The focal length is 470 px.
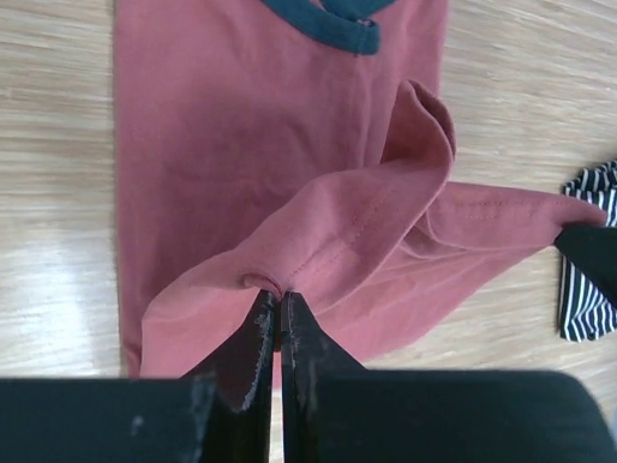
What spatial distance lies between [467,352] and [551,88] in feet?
0.801

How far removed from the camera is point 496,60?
14.58 inches

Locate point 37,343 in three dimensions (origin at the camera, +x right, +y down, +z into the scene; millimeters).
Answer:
(-143, 59, 242)

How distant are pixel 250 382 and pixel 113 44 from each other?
21.4cm

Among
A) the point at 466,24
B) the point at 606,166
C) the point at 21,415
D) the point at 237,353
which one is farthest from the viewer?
the point at 606,166

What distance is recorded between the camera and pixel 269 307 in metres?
0.121

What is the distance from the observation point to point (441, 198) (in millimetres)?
211

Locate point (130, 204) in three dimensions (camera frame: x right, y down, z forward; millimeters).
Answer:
(-96, -15, 251)

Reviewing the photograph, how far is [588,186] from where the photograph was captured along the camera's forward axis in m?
0.449

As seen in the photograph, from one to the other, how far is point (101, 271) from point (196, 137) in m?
0.090

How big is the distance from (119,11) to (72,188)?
9.1 centimetres

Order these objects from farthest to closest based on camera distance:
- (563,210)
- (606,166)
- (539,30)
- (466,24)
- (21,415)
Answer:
(606,166) → (539,30) → (466,24) → (563,210) → (21,415)

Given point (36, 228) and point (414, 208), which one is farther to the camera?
point (36, 228)

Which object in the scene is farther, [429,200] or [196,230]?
[196,230]

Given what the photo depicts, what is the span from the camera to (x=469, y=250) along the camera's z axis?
0.229m

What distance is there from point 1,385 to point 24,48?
23.1cm

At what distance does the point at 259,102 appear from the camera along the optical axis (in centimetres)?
27.6

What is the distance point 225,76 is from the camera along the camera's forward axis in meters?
0.263

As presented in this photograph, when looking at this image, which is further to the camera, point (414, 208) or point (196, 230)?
point (196, 230)

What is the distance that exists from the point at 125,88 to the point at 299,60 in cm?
10.3

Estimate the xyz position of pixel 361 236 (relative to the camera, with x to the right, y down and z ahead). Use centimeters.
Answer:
(2.1, 0.2, 18.8)

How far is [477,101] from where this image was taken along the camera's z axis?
370 mm

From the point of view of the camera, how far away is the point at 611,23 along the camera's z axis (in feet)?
1.426
